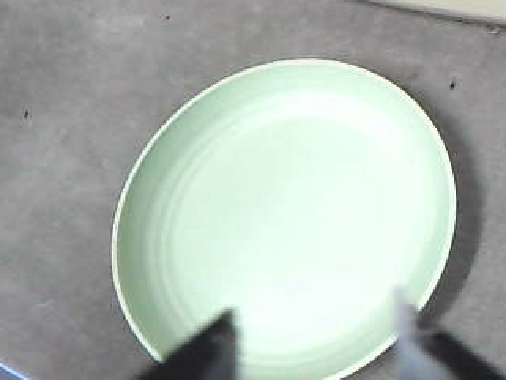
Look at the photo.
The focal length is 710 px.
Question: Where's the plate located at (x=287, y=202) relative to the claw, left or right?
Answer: left

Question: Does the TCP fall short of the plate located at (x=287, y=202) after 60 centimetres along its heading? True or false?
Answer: false

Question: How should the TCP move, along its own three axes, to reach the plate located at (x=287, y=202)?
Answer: left: 2.0 centimetres, down: 8.3 centimetres and forward: 26.3 centimetres

